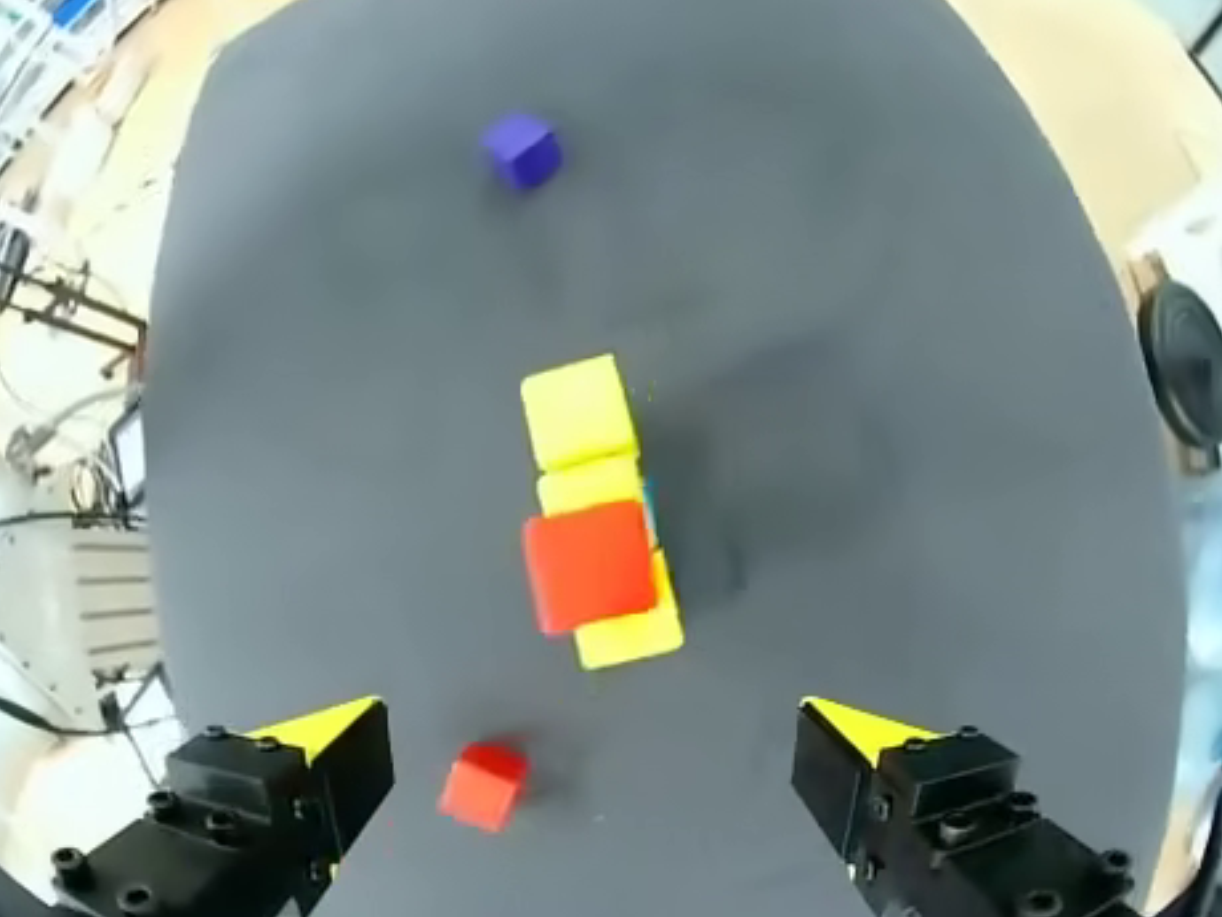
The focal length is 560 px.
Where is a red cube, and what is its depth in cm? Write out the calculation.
Location: (585, 556)
Edge pixels: (529, 579), (651, 555)
Size in the image = √((651 - 529)² + (579 - 555)²) = 124 px
Actual size ≈ 3.2 cm
Depth = focal length · actual size / size in the image = 560 · 3.2 / 124 = 14.5 cm
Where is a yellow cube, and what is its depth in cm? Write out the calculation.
Location: (575, 402)
Edge pixels: (530, 428), (625, 404)
Size in the image = √((625 - 530)² + (428 - 404)²) = 98 px
Actual size ≈ 3.0 cm
Depth = focal length · actual size / size in the image = 560 · 3.0 / 98 = 17.1 cm
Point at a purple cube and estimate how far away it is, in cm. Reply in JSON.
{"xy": [522, 144], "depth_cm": 24.5}
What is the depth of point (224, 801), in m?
0.056
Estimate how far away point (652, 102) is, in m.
0.269
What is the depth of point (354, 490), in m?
0.277
